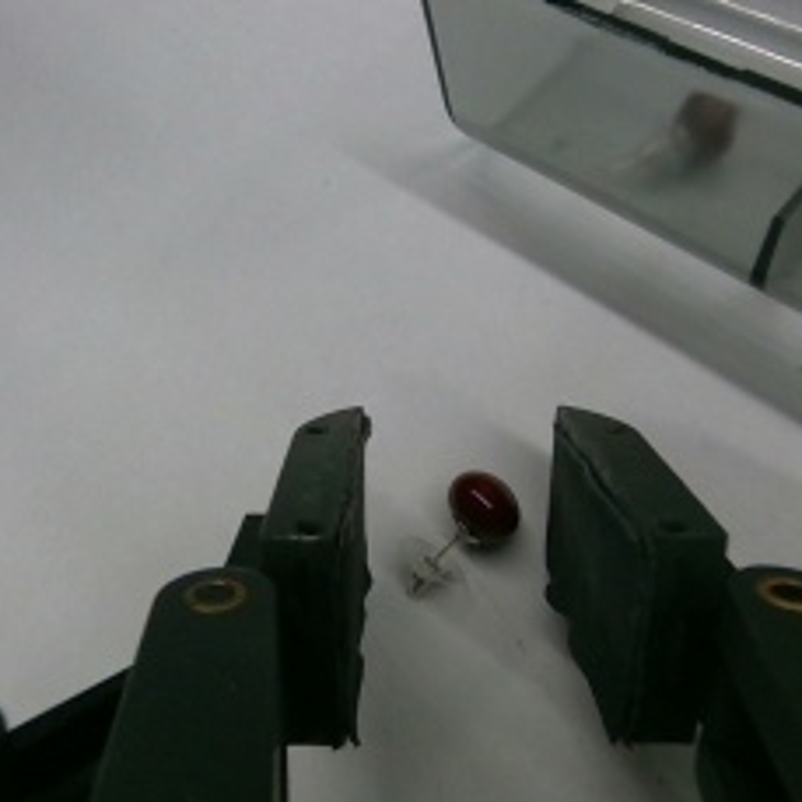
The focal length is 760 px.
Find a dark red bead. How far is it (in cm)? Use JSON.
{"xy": [481, 499], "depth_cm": 10.6}
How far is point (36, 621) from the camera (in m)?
0.125
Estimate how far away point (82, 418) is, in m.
0.140
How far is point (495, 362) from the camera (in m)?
0.127
